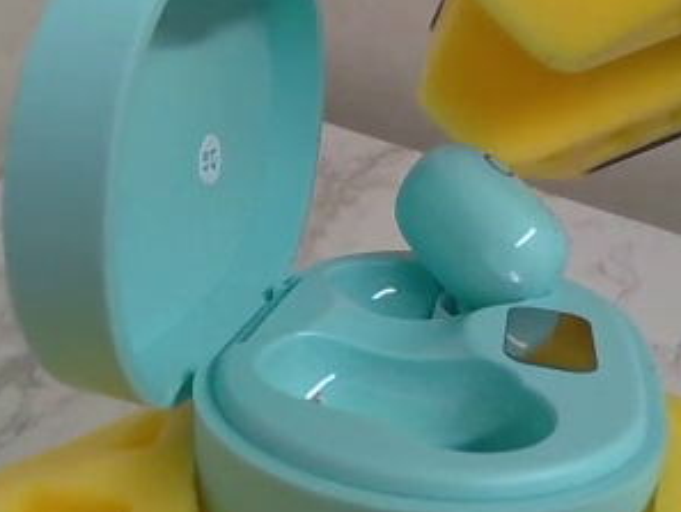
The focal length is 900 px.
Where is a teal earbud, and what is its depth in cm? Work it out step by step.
Pixel: (480, 230)
Endpoints: (423, 156), (533, 297)
Size in pixels = √((533 - 423)² + (297 - 156)²) = 179 px
Actual size ≈ 2.1 cm
Depth = focal length · actual size / size in pixels = 900 · 2.1 / 179 = 10.6 cm
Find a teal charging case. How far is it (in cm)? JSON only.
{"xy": [429, 460], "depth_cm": 7.0}
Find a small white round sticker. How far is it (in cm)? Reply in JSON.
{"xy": [209, 157], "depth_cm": 11.2}
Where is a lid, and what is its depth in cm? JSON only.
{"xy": [209, 12], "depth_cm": 10.6}
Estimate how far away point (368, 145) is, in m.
0.778
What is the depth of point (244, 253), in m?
0.120
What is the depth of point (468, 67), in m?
0.113
